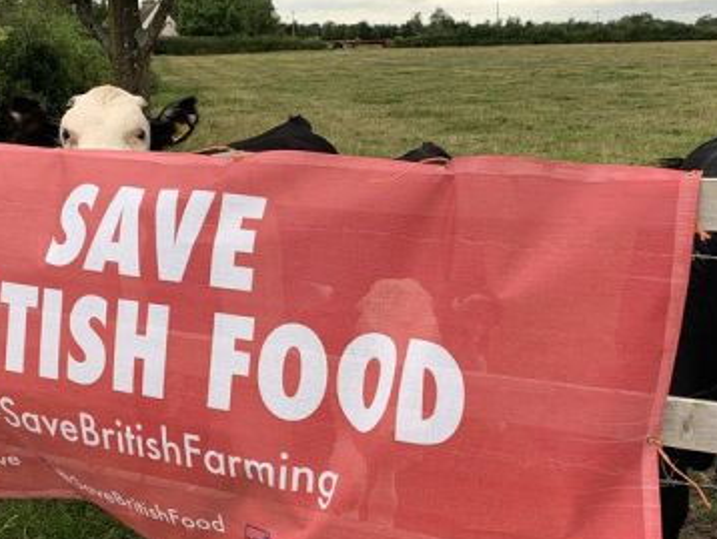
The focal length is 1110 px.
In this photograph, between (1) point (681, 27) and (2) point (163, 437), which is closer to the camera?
(2) point (163, 437)

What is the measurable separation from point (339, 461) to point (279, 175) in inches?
28.6

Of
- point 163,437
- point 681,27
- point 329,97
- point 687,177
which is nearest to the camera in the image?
point 687,177

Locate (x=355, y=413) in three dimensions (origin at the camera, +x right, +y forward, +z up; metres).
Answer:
(-0.01, 2.62, -0.35)

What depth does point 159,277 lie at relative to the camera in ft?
9.50

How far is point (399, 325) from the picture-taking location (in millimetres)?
2581

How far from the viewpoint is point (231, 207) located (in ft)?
9.28

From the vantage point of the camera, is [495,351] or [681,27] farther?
[681,27]

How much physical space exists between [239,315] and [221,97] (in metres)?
27.5

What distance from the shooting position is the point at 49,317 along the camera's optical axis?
3061 mm

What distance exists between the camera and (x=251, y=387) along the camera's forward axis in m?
2.75

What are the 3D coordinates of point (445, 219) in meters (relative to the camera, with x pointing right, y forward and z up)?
(0.20, 2.56, 0.11)

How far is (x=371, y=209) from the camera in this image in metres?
2.65

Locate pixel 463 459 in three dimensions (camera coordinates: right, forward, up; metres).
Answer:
(0.24, 2.51, -0.44)

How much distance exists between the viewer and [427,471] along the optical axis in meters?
2.54

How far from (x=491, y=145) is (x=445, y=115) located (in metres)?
4.81

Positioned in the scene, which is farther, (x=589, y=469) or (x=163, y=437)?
(x=163, y=437)

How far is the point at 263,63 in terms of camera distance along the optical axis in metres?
50.1

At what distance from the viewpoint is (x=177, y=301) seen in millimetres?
2861

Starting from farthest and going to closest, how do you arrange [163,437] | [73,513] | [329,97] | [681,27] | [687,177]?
[681,27]
[329,97]
[73,513]
[163,437]
[687,177]

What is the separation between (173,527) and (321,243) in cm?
92

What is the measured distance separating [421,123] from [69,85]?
6017mm

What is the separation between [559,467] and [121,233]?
1321 millimetres
